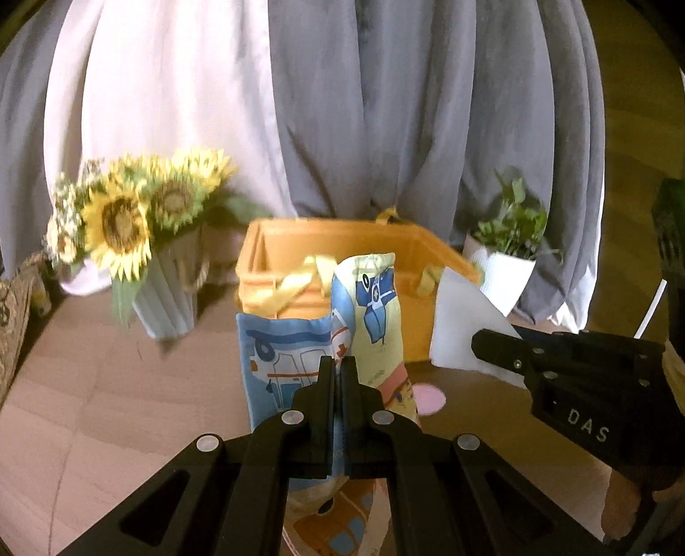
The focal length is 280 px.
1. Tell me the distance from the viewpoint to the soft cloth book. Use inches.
Its depth is about 5.8 inches.
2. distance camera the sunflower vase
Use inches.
The sunflower vase sits about 11.6 inches away.
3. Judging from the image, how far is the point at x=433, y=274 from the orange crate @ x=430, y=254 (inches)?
~5.5 inches
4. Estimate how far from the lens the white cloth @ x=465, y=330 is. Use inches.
It's roughly 6.3 inches from the lens.
